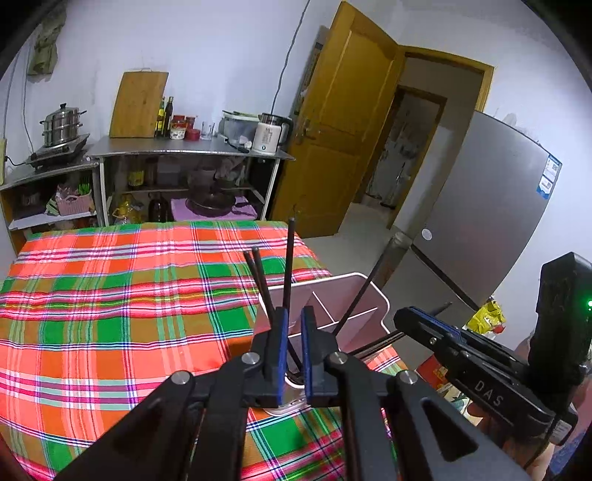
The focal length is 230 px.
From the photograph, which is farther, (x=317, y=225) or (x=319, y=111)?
(x=317, y=225)

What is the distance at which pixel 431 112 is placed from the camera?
2.259 m

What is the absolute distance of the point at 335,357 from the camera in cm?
7.7

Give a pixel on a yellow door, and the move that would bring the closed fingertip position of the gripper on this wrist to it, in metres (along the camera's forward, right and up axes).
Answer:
(344, 122), offset (1.285, 0.374, 0.984)

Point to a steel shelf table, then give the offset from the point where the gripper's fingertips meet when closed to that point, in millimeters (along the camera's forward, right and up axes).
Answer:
(185, 149), offset (821, -529, 552)

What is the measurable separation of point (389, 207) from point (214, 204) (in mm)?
3233

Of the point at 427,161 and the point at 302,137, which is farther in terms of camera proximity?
the point at 427,161

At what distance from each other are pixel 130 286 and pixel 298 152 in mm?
1350

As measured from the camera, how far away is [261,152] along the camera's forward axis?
3.811 ft

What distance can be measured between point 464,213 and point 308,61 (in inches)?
59.78

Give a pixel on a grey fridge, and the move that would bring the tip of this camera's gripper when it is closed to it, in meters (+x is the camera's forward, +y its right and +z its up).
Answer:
(481, 221), offset (0.581, 0.800, 0.173)

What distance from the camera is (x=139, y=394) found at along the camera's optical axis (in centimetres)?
18.9

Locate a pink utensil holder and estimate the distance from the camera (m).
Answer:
(344, 296), 0.290 m

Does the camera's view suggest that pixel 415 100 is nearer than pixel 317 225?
No

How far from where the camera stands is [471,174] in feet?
2.352

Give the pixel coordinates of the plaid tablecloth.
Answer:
[110, 296]

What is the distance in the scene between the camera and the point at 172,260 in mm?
386

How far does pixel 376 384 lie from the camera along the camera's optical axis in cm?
6.6

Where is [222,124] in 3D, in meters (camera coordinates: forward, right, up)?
(1.292, -0.468, 0.870)

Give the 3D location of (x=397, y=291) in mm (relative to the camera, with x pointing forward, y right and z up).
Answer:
(1108, 558, -196)

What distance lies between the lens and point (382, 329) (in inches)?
10.10

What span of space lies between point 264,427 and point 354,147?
6.057 ft
